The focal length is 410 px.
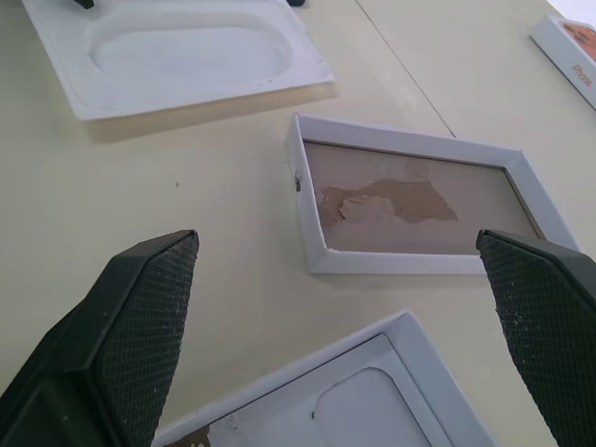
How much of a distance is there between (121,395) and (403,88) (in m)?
0.325

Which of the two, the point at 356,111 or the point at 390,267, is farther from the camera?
the point at 356,111

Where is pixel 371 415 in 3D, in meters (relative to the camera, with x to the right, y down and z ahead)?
(0.032, 0.083, 0.177)

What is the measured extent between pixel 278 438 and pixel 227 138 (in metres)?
0.159

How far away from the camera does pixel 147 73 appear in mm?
244

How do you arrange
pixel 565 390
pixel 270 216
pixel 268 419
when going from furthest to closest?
pixel 270 216
pixel 268 419
pixel 565 390

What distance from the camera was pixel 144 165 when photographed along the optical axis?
0.210m

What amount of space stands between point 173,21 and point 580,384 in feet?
0.968

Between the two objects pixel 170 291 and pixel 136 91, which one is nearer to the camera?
pixel 170 291

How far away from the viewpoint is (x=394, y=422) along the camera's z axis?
0.178 meters

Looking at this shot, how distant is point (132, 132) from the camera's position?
218mm

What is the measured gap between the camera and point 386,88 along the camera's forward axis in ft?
1.071

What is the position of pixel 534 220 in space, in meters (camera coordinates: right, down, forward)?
(0.171, -0.002, 0.294)

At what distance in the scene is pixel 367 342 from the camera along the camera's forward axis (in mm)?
192

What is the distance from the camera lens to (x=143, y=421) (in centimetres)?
6.9

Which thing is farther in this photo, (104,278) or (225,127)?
(225,127)

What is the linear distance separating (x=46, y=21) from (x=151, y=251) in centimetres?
22.4

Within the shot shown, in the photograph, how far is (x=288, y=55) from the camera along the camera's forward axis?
0.304m

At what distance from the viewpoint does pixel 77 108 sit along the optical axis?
20.9cm

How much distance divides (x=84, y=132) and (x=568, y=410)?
0.223 m

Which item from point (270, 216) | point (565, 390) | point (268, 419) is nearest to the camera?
point (565, 390)

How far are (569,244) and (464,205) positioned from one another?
0.073 meters

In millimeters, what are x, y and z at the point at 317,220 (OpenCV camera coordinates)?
(10, -1, 202)
